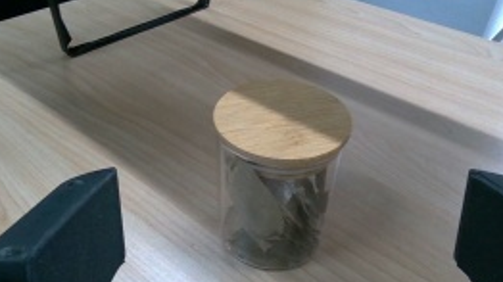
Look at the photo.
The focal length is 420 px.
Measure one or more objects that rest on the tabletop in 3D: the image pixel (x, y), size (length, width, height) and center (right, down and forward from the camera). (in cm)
1. glass jar: [281, 142]; [6.2, 5.8, 8.6]; [1.4, 2.3, 22.8] cm

